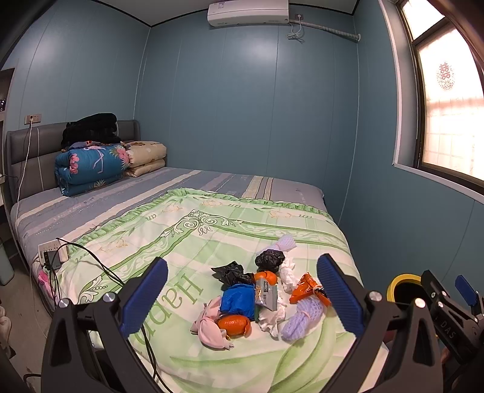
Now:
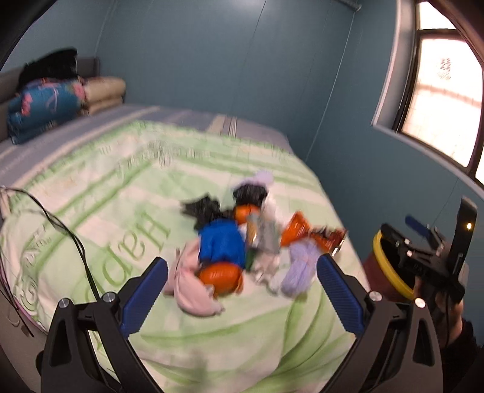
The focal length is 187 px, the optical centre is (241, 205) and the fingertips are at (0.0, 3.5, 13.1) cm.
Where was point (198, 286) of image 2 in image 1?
[215, 329]
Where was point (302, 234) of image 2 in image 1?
[308, 292]
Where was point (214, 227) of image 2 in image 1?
[234, 288]
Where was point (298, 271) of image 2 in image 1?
[294, 322]
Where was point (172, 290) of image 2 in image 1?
[197, 330]
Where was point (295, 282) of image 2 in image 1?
[290, 331]
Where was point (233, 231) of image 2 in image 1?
[249, 291]
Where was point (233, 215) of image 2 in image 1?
[252, 279]
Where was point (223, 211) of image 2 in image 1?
[245, 275]
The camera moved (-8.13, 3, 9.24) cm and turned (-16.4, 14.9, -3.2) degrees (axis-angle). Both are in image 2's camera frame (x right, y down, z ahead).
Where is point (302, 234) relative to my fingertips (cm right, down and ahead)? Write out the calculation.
Same point in image 1: (308, 292)
Lens distortion: too large to triangulate
Depth ≈ 34.2 cm
Right of the camera ≈ 11.7 cm
Down from the camera ≈ 5.5 cm
From the fingertips = (right, down, depth) - fingertips = (11.7, 5.5, 34.2) - (0.0, 3.5, 13.1) = (11.7, 2.0, 21.1) cm
If I closed now, would that point be between the fingertips? no
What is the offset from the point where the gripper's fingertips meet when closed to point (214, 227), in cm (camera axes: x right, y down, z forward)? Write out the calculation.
Same point in image 1: (234, 288)
Lens distortion: small
With the camera's turn undone = (234, 288) rotated by (16.4, -14.9, 3.2) degrees = (183, 230)
Parallax in x = 183 - 214 = -31 px
Pixels from centre = 183 - 241 = -58 px
Depth = (focal length * move right - pixels from centre * move ahead) / parallax = (187 * (-8.13) - (-58) * 9.24) / (-31) = (-1520.31 - (-535.92)) / (-31) = -984.39 / (-31) = 31.8 cm
Right of the camera ≈ -4.8 cm
Down from the camera ≈ 3.8 cm
From the fingertips = (right, down, depth) - fingertips = (-4.8, 3.8, 31.8) - (0.0, 3.5, 13.1) = (-4.8, 0.3, 18.7) cm
If I closed now, would that point be between the fingertips? no
